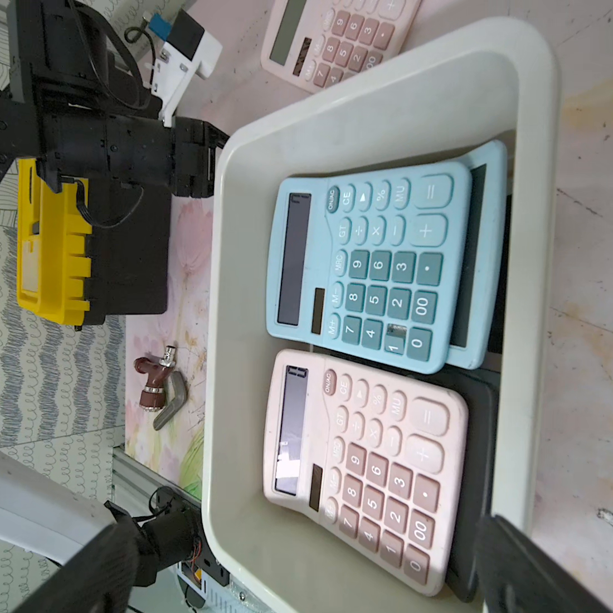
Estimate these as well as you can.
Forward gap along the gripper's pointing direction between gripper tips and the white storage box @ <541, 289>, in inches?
2.7 in.
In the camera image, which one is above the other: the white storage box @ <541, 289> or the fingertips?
The white storage box @ <541, 289>.
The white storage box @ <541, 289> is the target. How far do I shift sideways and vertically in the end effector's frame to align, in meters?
Right by 0.088 m, up by 0.037 m.
